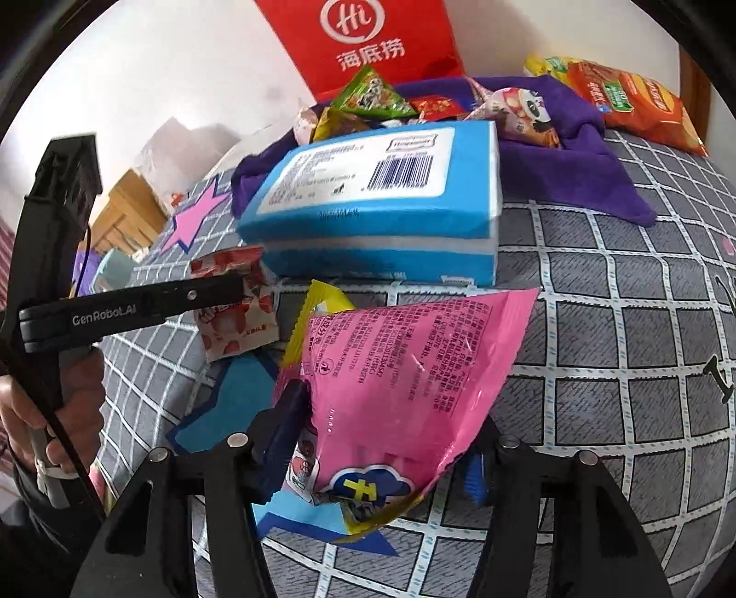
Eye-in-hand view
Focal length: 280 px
Comparing the spot at 307,303 with the spot at 472,243, the object at greater depth is the spot at 307,303.
Between the spot at 372,445 and the spot at 472,243, the distance is 9.1 cm.
Seen from the camera, the spot at 168,301 lies at a depth of 11.3 cm.
Comparing the spot at 560,411 with the spot at 258,87, the object at greater depth is the spot at 258,87.
The distance of the spot at 307,303 from the spot at 168,301 is about 7.3 cm.
The spot at 372,445 and the spot at 553,229 differ in depth, and the closer of them is the spot at 372,445.
